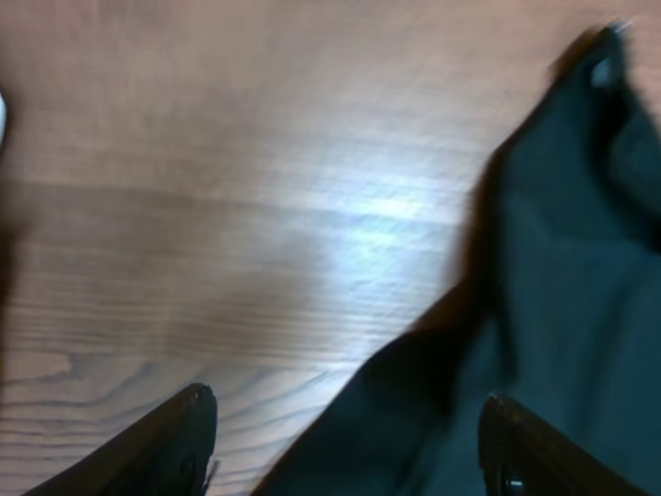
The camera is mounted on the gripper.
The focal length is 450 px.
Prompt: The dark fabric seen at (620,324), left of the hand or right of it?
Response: Right, that's it.

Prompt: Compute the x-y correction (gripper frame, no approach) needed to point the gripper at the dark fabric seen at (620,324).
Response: It's 17.1 centimetres to the right and 9.5 centimetres down.

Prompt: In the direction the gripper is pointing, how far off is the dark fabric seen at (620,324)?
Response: Roughly 16.3 centimetres ahead of the tips.

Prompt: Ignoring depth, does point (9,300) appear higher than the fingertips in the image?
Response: Yes.

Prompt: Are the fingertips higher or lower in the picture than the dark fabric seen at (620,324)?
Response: In the picture, the fingertips appear lower than the dark fabric seen at (620,324).

